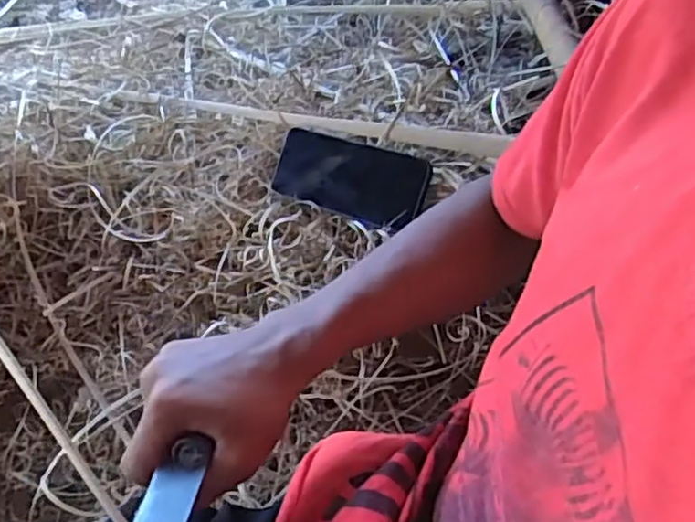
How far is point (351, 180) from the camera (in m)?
0.73
